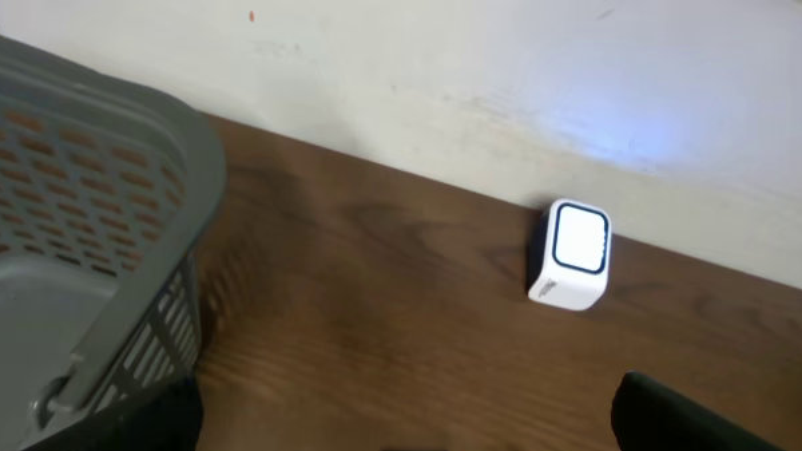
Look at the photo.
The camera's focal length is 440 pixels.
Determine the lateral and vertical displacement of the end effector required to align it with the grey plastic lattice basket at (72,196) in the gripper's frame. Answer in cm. 27.7 cm left and 5.2 cm down
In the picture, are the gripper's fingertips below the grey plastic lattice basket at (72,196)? yes
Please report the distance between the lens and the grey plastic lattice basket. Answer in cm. 35.9 cm
